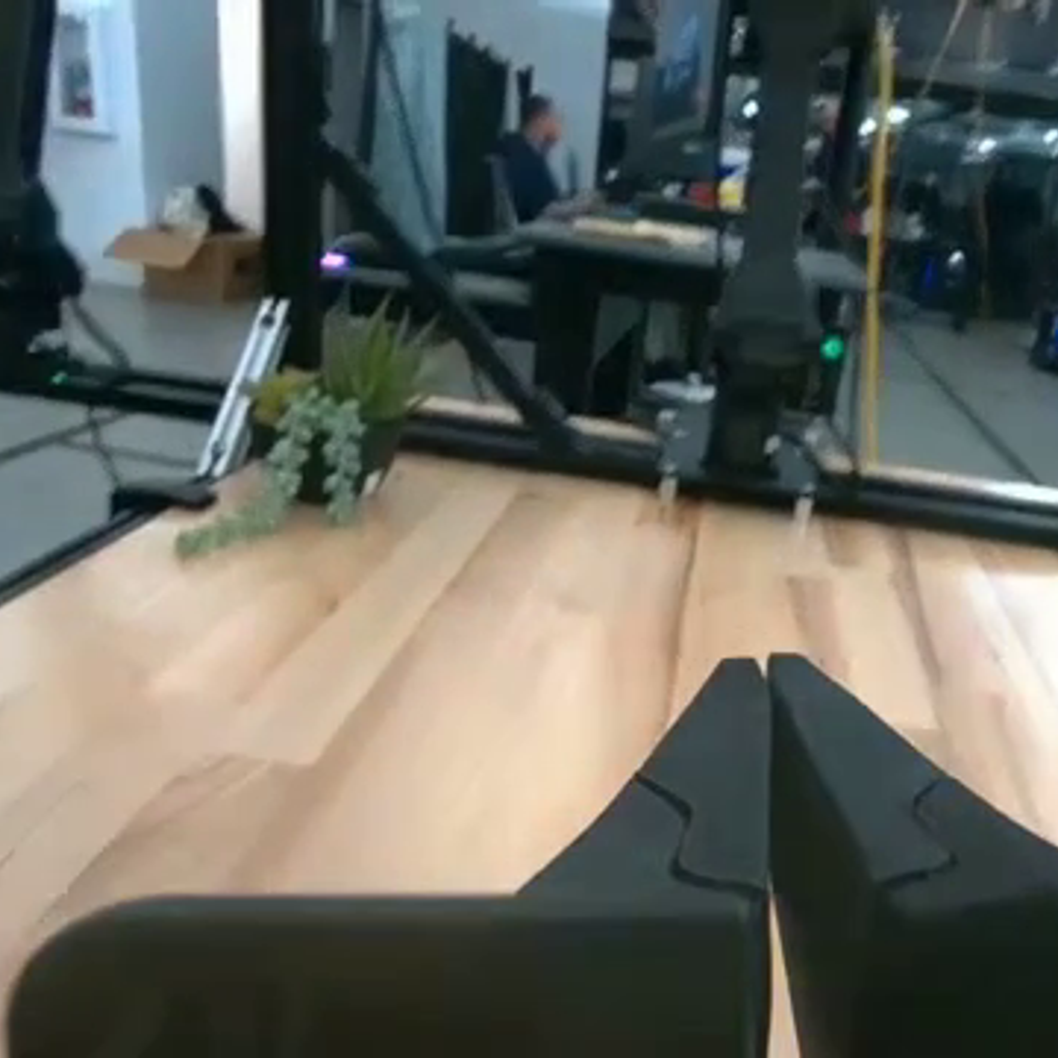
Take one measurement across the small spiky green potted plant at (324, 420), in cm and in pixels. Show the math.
Physical size ≈ 16.3 cm
Edge pixels: (268, 532), (383, 307)
Apparent size = √((383 - 268)² + (532 - 307)²) = 253 px
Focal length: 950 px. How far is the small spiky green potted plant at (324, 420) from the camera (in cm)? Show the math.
Distance from the camera = focal length · physical size / apparent size = 950 · 16.3 / 253 = 61.2 cm
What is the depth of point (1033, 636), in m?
0.59
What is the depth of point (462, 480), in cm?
73.0
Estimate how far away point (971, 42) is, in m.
5.51
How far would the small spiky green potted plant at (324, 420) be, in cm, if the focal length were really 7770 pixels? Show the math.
Distance from the camera = focal length · physical size / apparent size = 7770 · 16.3 / 253 = 500.6 cm
